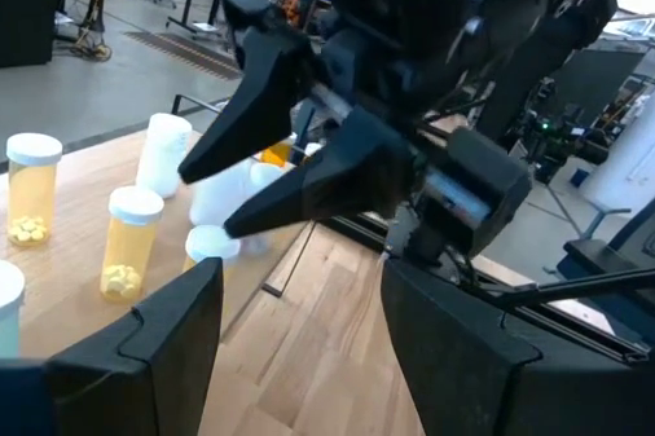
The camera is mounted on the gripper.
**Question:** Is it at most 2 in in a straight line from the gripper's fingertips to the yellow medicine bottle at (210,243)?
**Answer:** no

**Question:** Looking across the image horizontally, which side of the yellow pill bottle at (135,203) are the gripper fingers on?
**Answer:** right

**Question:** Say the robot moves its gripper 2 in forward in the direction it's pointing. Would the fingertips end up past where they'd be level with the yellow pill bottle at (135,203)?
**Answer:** no

